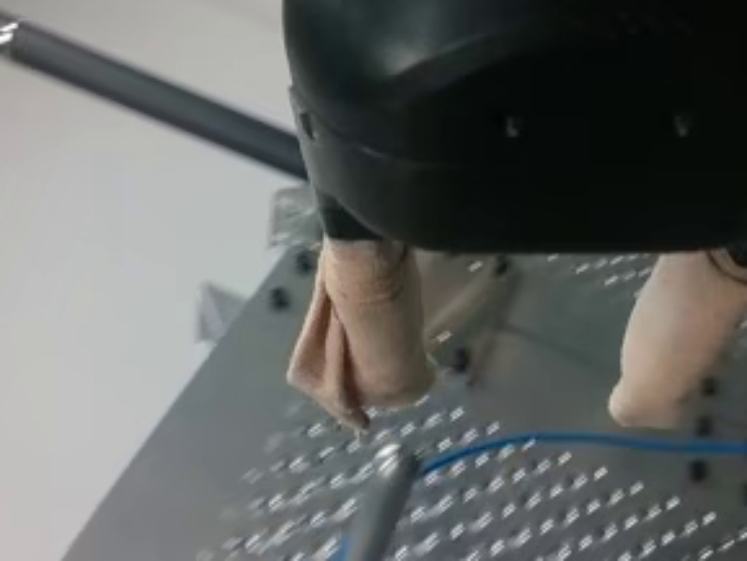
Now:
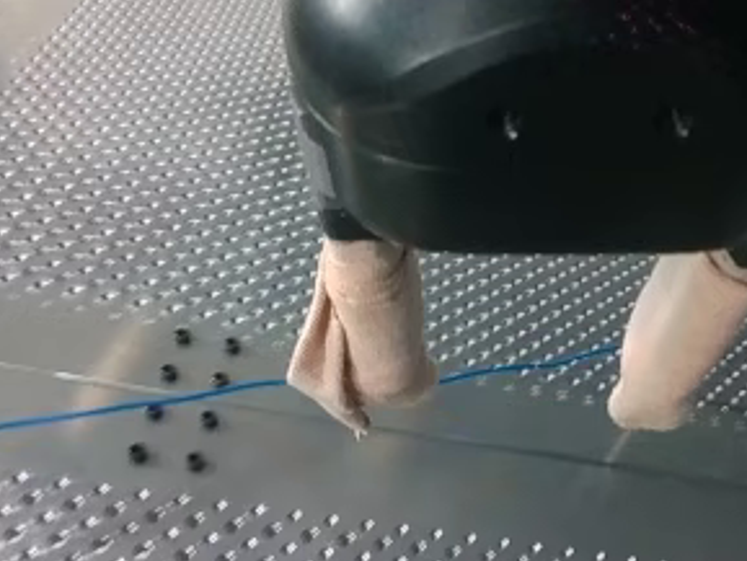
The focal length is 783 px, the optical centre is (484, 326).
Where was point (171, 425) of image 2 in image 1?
[721, 445]
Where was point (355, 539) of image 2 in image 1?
out of view
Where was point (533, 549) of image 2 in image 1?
out of view
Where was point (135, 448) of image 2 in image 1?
[698, 465]
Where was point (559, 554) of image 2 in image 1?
out of view
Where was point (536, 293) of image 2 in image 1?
out of view
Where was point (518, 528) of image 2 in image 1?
out of view
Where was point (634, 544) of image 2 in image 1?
out of view
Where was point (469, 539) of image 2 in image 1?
out of view
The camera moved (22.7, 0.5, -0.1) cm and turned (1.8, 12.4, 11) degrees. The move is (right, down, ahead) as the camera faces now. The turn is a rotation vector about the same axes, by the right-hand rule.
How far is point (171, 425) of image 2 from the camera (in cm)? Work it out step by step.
Match in image 1: (721, 445)
Lens distortion: small
Without the rotation = (721, 445) rotated by (-1.8, -12.4, -11) degrees = (566, 435)
Disparity in x = 566 - 171 = 395 px
Pixels from centre = 566 - 484 = 82 px
Depth = (focal length * move right - pixels from centre * move ahead) / disparity = (783 * 22.7 - 82 * (-0.1)) / 395 = (17774.1 - (-8.2)) / 395 = 17782.3 / 395 = 45.0 cm
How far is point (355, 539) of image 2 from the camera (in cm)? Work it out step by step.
Match in image 1: out of view, so can't triangulate
Estimated depth ~ 43.6 cm
